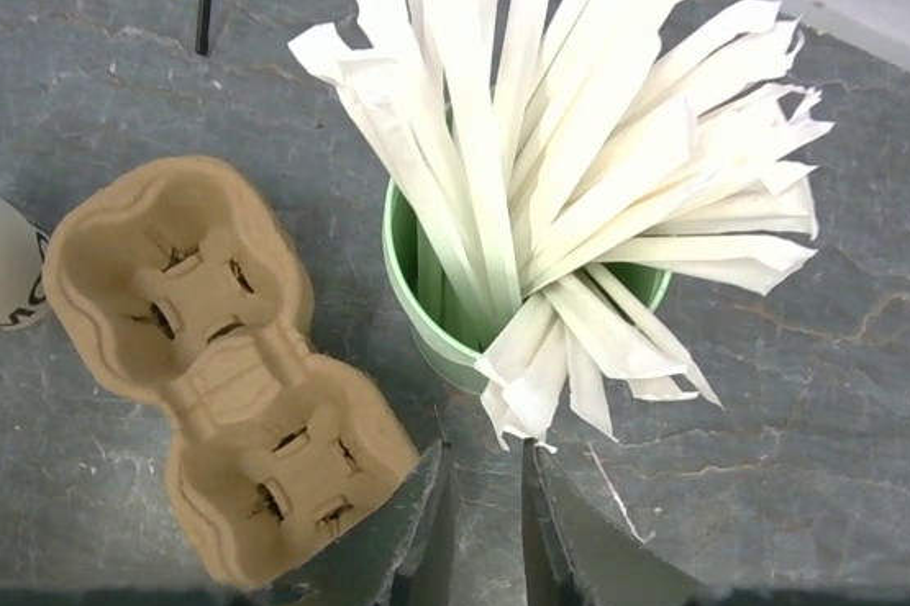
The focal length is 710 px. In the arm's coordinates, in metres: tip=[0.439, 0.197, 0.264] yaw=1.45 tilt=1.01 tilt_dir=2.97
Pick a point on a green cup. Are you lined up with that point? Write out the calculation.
Green cup: at (448, 354)
Going straight down, the gripper lands at: (457, 466)
Offset right in the image ≈ -0.008 m
Offset up in the image ≈ 0.038 m
Image right, in the arm's axes = (cos(yaw), sin(yaw)) = (cos(1.45), sin(1.45)) = (0.121, 0.993)
Image up, in the arm's axes = (-sin(yaw), cos(yaw)) = (-0.993, 0.121)
Move = offset right · image right + offset up · image up = -0.008 · (0.121, 0.993) + 0.038 · (-0.993, 0.121) = (-0.039, -0.003) m
Target = tip + move = (0.439, 0.197) + (-0.039, -0.003) = (0.400, 0.194) m
Length of the move = √((-0.039)² + (-0.003)²) = 0.039 m
Lined up (within 0.02 m)? 0.039 ≥ 0.02, so no
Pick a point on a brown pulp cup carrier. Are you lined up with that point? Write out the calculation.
Brown pulp cup carrier: at (177, 284)
Going straight down, the gripper lands at: (457, 466)
Offset right in the image ≈ -0.146 m
Offset up in the image ≈ 0.092 m
Image right, in the arm's axes = (cos(yaw), sin(yaw)) = (cos(1.45), sin(1.45)) = (0.121, 0.993)
Image up, in the arm's axes = (-sin(yaw), cos(yaw)) = (-0.993, 0.121)
Move = offset right · image right + offset up · image up = -0.146 · (0.121, 0.993) + 0.092 · (-0.993, 0.121) = (-0.109, -0.134) m
Target = tip + move = (0.439, 0.197) + (-0.109, -0.134) = (0.330, 0.063) m
Length of the move = √((-0.109)² + (-0.134)²) = 0.173 m
Lined up (within 0.02 m)? 0.173 ≥ 0.02, so no
